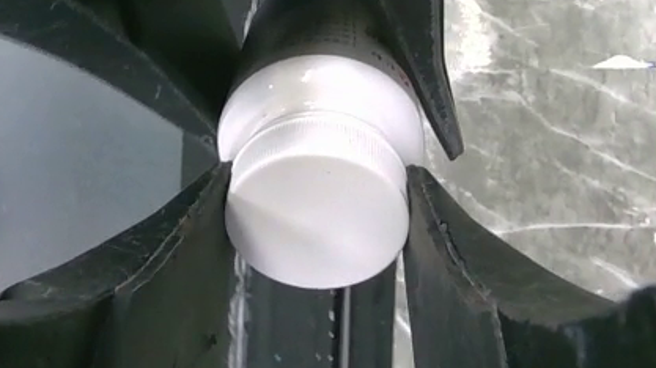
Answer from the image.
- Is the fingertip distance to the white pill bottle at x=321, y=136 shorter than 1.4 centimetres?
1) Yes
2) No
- 2
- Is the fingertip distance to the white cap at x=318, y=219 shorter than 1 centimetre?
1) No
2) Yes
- 1
